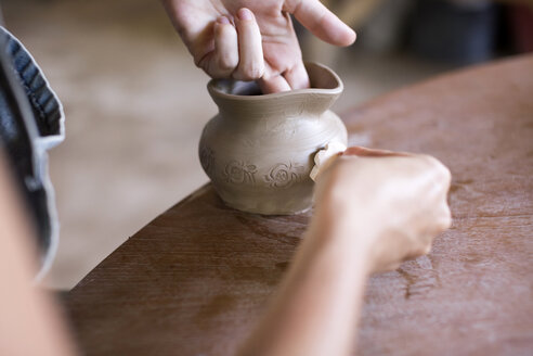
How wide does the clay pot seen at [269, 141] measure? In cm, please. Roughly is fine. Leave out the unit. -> 10
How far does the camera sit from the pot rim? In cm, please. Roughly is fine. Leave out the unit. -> 54
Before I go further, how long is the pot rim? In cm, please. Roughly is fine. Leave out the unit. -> 10
